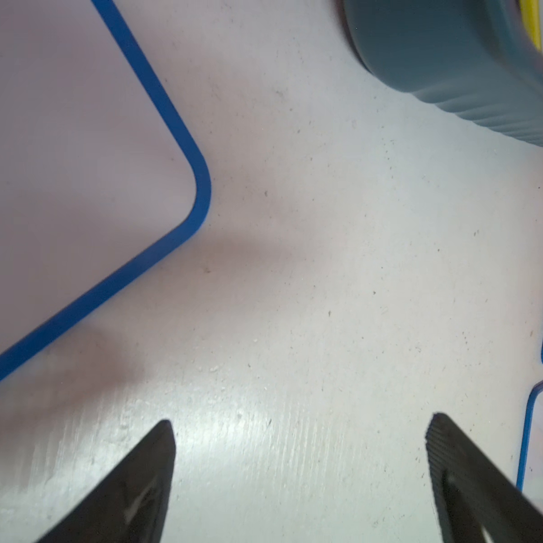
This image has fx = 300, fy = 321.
required lateral move for the dark teal storage box seen at (453, 51) = Right
TCP advance needed to reach the dark teal storage box seen at (453, 51) = 0.071 metres
the dark teal storage box seen at (453, 51) up/down offset (gripper frame) = 0.104 metres up
